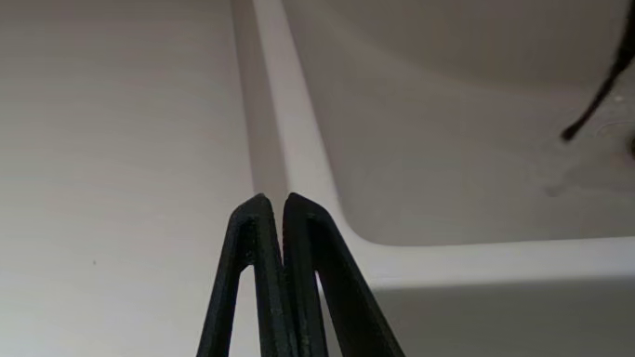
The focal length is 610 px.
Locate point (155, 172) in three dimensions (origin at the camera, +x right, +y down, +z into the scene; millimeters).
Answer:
(-81, -3, 295)

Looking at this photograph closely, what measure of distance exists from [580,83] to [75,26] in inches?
14.94

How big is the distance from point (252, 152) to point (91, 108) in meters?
0.108

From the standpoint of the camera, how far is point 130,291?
232 mm

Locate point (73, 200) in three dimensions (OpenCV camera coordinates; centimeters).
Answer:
(-11.5, 1.0, 27.2)

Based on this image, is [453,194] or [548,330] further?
[453,194]

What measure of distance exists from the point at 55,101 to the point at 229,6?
17.1 centimetres

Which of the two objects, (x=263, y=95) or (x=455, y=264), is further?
(x=263, y=95)

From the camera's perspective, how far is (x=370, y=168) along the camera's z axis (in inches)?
14.96

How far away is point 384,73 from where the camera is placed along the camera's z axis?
473 millimetres

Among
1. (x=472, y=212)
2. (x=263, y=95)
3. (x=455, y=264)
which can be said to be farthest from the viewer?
(x=472, y=212)

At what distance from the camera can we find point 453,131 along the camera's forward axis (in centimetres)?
43.5

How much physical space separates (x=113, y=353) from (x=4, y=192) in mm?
116

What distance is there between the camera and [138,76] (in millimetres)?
371

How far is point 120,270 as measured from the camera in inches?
9.48

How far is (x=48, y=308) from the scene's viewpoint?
0.220 m

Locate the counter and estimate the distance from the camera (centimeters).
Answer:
[19,178], 28.2 centimeters

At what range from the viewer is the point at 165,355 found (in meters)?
0.208
